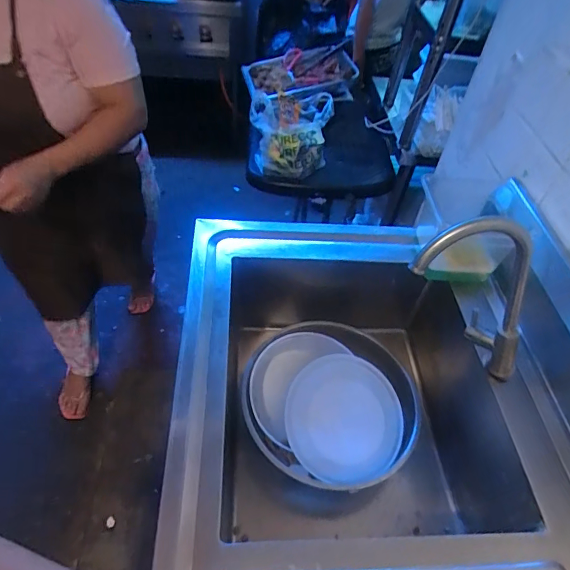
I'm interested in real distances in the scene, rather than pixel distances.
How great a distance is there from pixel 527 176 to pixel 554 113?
0.110 meters

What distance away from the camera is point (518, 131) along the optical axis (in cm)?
83.7

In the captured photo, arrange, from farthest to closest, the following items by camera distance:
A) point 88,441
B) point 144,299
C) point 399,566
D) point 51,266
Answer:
point 144,299, point 88,441, point 51,266, point 399,566

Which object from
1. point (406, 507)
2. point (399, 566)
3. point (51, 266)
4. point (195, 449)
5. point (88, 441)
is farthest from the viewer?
point (88, 441)

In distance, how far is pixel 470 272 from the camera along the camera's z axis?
2.609ft

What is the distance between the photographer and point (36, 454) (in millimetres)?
1370

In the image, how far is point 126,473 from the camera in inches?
50.28

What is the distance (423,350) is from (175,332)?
41.87 inches

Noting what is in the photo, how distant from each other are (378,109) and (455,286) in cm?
96.4

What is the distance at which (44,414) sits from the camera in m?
1.451

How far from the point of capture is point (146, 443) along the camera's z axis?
1.314 metres

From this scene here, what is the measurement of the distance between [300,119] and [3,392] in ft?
4.384

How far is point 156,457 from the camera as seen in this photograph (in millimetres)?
1298

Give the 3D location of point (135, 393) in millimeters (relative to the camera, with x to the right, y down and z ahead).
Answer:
(-485, 352, 1410)

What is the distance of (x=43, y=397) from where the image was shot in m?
1.485

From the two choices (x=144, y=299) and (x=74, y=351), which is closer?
(x=74, y=351)

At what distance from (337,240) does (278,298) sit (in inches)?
6.65

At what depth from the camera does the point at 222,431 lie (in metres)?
0.586

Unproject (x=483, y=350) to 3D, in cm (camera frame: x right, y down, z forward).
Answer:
(31.4, 10.4, 68.7)

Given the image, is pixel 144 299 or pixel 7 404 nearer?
pixel 7 404

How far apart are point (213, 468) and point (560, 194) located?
2.241 feet

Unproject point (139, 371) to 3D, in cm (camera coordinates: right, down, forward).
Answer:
(-48.7, 28.9, 145.4)

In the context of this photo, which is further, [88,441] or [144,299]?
[144,299]
